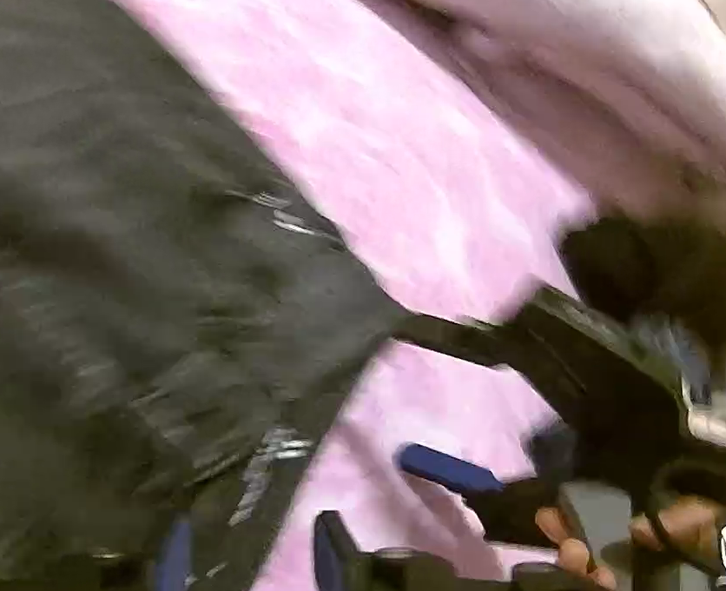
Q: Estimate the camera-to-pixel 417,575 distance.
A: It's 3.6 inches away.
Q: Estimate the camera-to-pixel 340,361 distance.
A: It's 12.4 inches away.
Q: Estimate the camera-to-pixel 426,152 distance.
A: It's 22.2 inches away.
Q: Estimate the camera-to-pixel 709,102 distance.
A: It's 27.7 inches away.
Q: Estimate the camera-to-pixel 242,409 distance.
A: It's 10.2 inches away.
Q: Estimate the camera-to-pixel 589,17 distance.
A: It's 26.4 inches away.
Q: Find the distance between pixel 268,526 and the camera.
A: About 9.5 inches.
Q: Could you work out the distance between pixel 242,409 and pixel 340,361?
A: They're about 2.7 inches apart.
